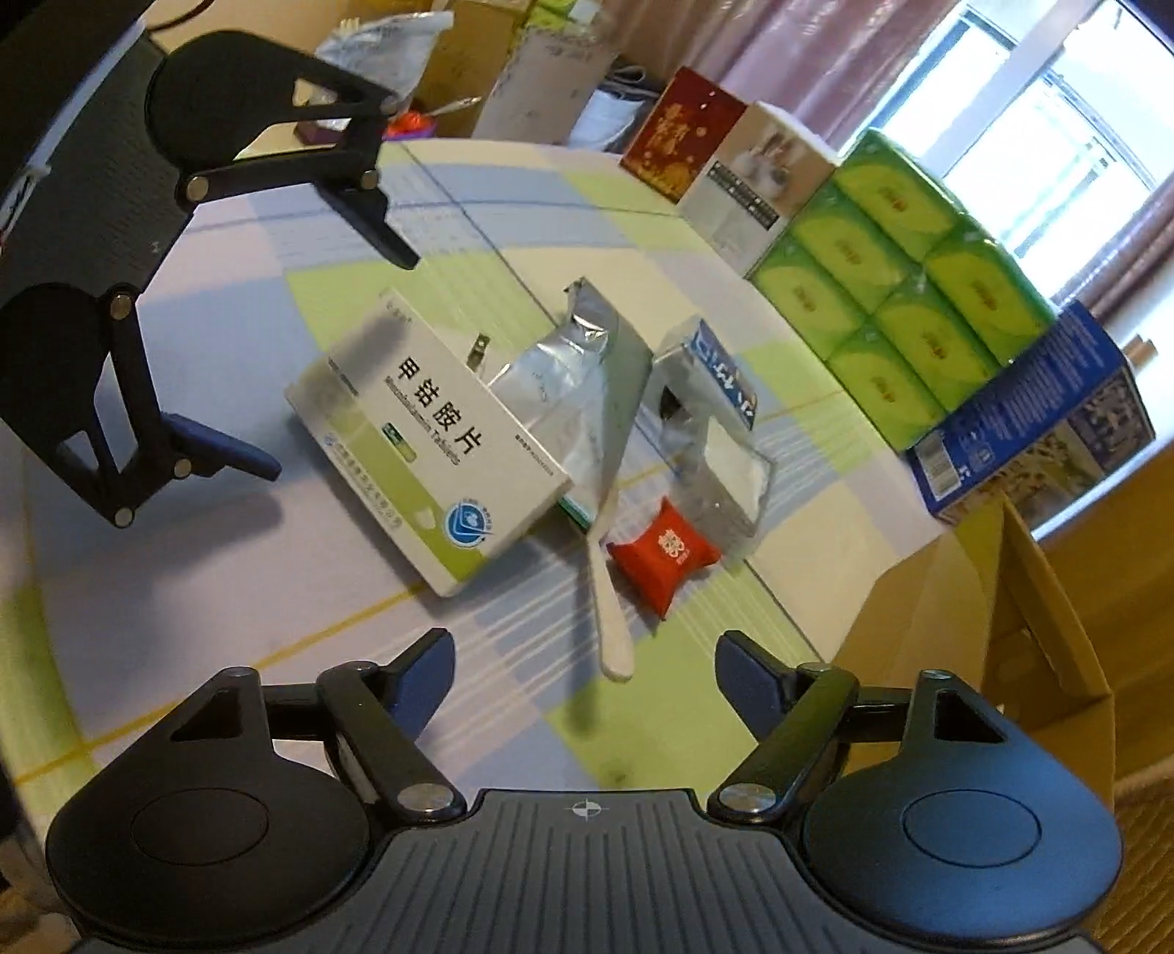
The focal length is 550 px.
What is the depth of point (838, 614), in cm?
34.1
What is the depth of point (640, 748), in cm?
22.5
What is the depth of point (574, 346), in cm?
26.4
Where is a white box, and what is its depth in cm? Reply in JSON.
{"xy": [450, 475], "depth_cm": 20.4}
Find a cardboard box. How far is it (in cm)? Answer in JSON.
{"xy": [772, 164], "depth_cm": 49.1}
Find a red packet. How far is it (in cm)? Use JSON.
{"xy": [695, 114], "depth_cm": 51.6}
